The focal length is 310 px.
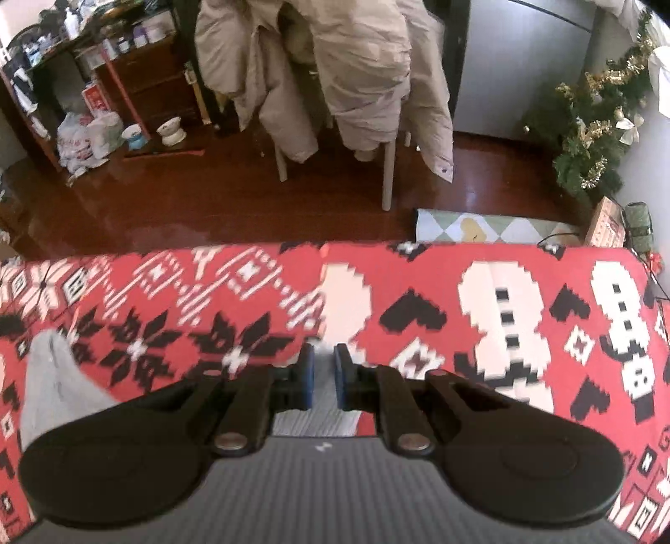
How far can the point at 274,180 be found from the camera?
101.8cm

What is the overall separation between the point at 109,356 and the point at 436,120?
70.7 cm

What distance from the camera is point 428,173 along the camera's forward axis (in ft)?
3.171

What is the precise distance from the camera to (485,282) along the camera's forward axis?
0.645 feet

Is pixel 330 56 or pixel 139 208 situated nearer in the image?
pixel 330 56

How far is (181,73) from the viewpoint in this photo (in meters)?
1.047

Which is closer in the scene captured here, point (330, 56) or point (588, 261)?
point (588, 261)

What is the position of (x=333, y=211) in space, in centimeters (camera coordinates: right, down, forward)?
(3.4, -19.1, 91.6)

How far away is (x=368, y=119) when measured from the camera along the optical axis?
60.3 centimetres

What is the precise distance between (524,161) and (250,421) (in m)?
1.334

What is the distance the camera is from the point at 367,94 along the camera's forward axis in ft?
1.702

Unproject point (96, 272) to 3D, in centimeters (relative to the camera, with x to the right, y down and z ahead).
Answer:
(-21.2, -0.3, 23.6)

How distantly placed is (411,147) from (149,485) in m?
1.178

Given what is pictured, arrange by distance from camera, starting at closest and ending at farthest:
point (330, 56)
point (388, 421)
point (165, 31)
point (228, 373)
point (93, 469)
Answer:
point (93, 469) → point (388, 421) → point (228, 373) → point (330, 56) → point (165, 31)

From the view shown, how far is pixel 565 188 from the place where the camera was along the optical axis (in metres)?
0.726

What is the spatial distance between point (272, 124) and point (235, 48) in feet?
0.770

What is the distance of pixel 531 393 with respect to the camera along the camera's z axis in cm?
15.2

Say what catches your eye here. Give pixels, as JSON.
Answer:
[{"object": "garment", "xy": [51, 384]}]
